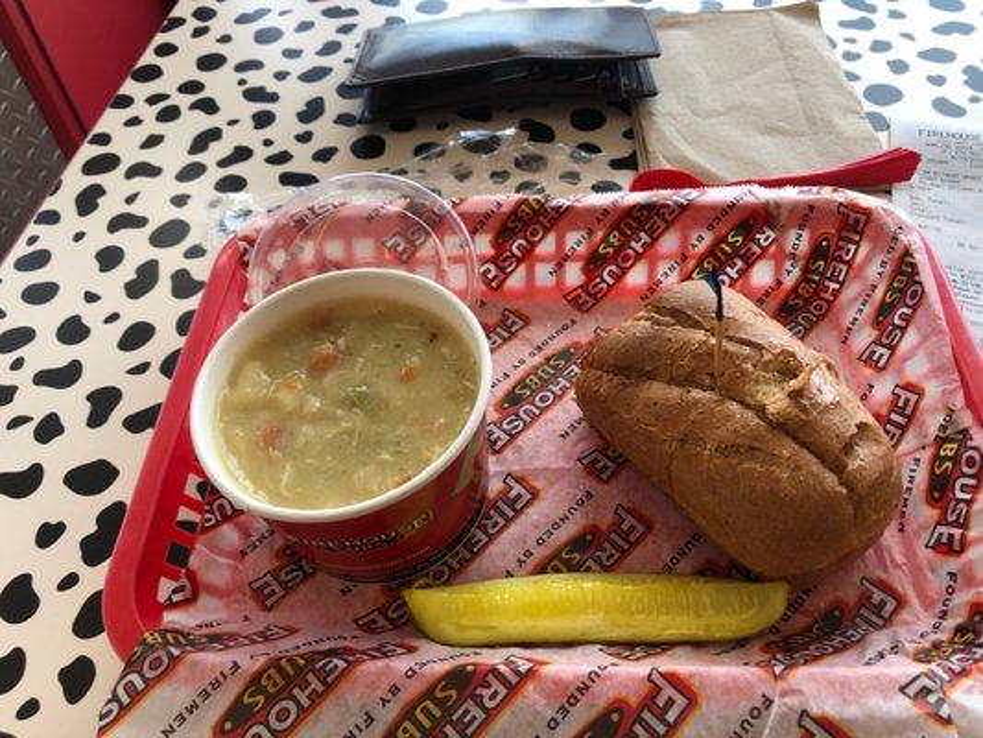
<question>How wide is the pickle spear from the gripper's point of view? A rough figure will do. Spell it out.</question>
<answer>Two centimetres.</answer>
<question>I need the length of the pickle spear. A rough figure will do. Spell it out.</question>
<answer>Thirteen centimetres.</answer>
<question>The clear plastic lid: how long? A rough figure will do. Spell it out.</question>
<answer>Nine centimetres.</answer>
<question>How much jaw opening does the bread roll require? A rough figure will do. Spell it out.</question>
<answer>Seven centimetres.</answer>
